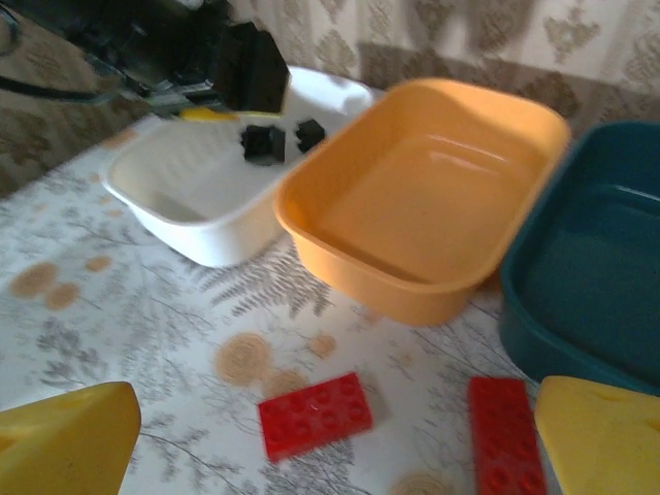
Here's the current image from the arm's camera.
Would a person facing the camera need to reach to their right to get the teal container located at (593, 259)?
Answer: no
If the teal container located at (593, 259) had to be moved to sit on the centre marker, should it go right or left?
Answer: left
